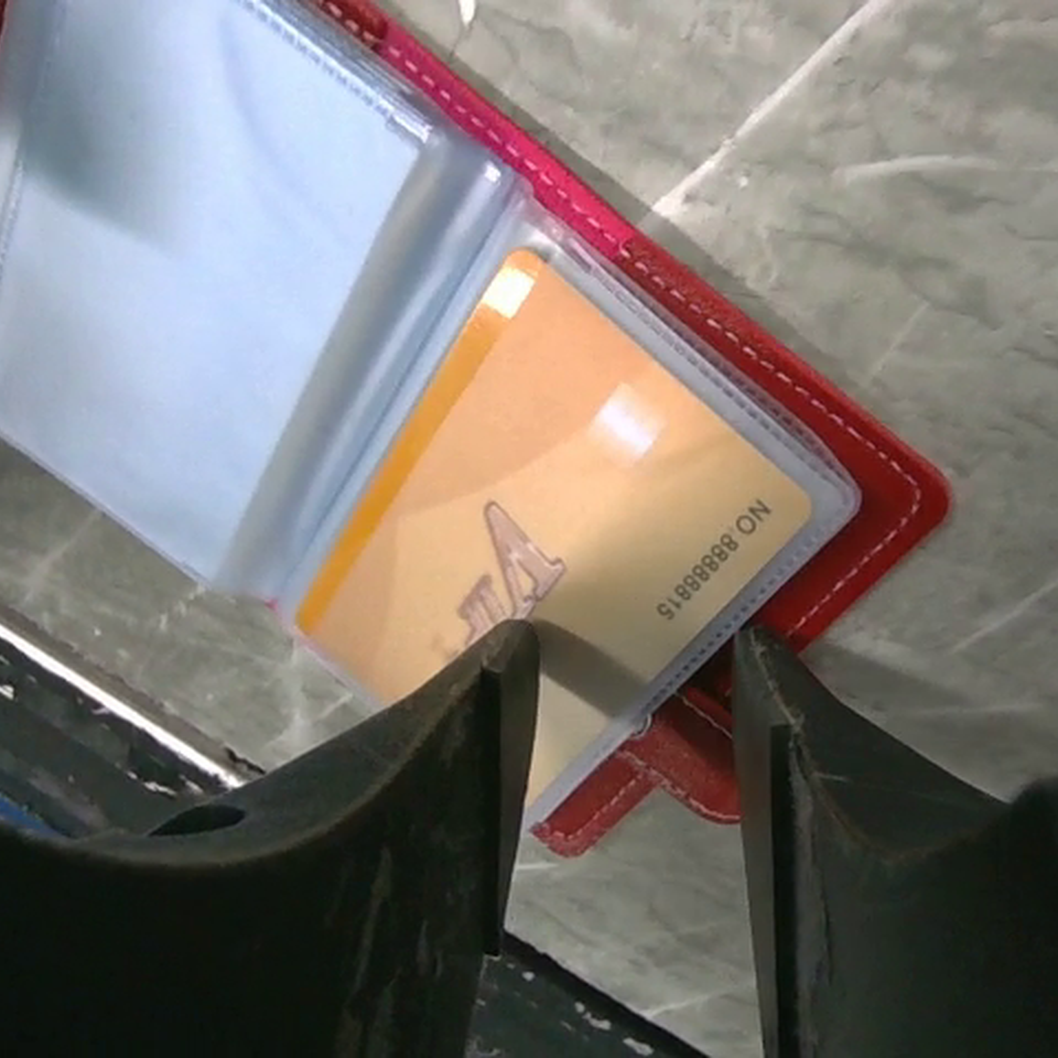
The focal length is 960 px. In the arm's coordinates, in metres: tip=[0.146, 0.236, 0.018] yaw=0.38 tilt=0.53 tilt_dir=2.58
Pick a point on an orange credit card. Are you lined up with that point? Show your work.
Orange credit card: pixel (578, 508)
Spot straight below the gripper: (633, 644)
Gap right in the image ≈ -0.007 m
Gap up in the image ≈ 0.022 m
Image right, in the arm's axes = (cos(yaw), sin(yaw)) = (cos(0.38), sin(0.38)) = (0.929, 0.371)
Image up, in the arm's axes = (-sin(yaw), cos(yaw)) = (-0.371, 0.929)
Move = gap right * image right + gap up * image up = -0.007 * (0.929, 0.371) + 0.022 * (-0.371, 0.929) = (-0.015, 0.018) m
Target = tip + move = (0.146, 0.236) + (-0.015, 0.018) = (0.131, 0.254) m
Length of the move = sqrt((-0.015)^2 + 0.018^2) = 0.023 m
Lined up (within 0.02 m)? 0.023 >= 0.02, so no
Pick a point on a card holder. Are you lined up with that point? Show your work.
Card holder: pixel (124, 263)
Spot straight below the gripper: (633, 644)
Gap right in the image ≈ -0.078 m
Gap up in the image ≈ 0.055 m
Image right, in the arm's axes = (cos(yaw), sin(yaw)) = (cos(0.38), sin(0.38)) = (0.929, 0.371)
Image up, in the arm's axes = (-sin(yaw), cos(yaw)) = (-0.371, 0.929)
Move = gap right * image right + gap up * image up = -0.078 * (0.929, 0.371) + 0.055 * (-0.371, 0.929) = (-0.093, 0.022) m
Target = tip + move = (0.146, 0.236) + (-0.093, 0.022) = (0.053, 0.258) m
Length of the move = sqrt((-0.093)^2 + 0.022^2) = 0.096 m
Lined up (within 0.02 m)? 0.096 >= 0.02, so no
